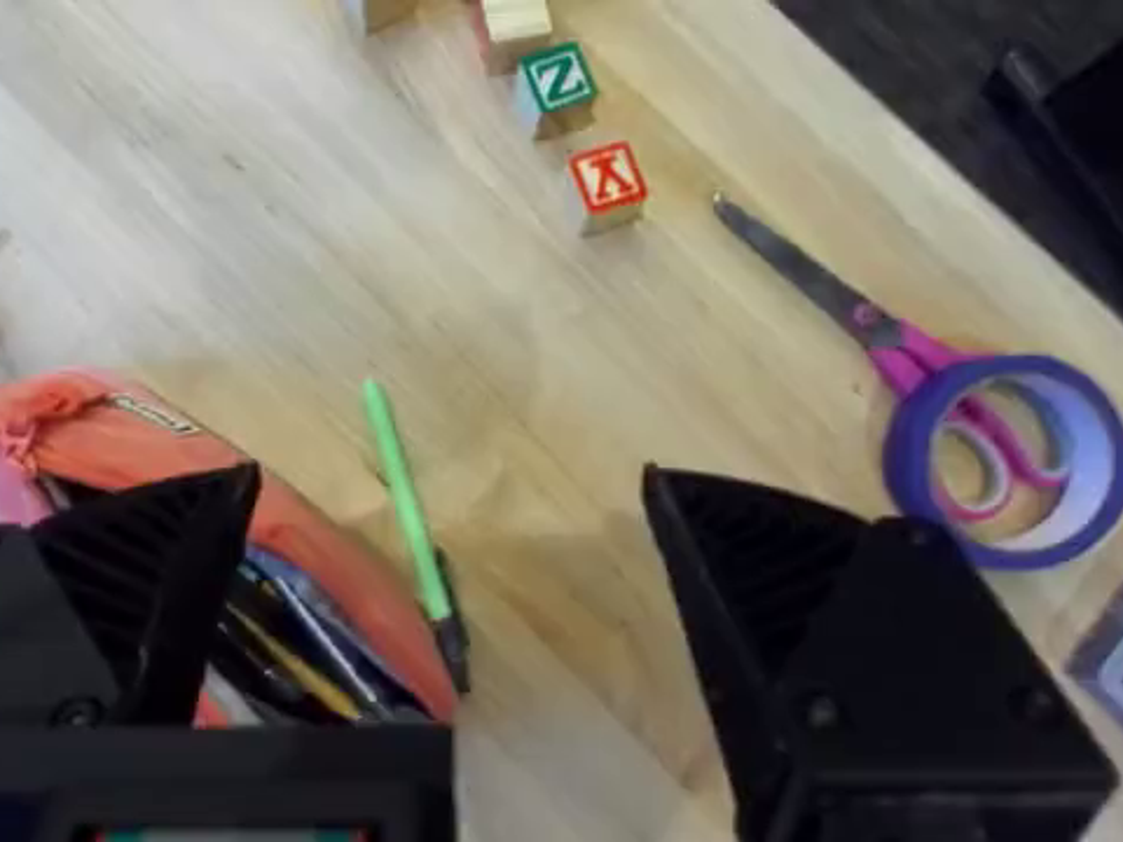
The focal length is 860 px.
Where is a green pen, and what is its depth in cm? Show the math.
Location: (429, 571)
Opposite edges: (367, 379), (467, 691)
Apparent size = √((467 − 367)² + (691 − 379)²) = 328 px
Physical size ≈ 14.8 cm
Distance from the camera = focal length × physical size / apparent size = 860 × 14.8 / 328 = 38.8 cm
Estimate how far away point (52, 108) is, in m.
0.421
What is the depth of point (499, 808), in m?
0.376
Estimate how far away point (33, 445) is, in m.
0.303
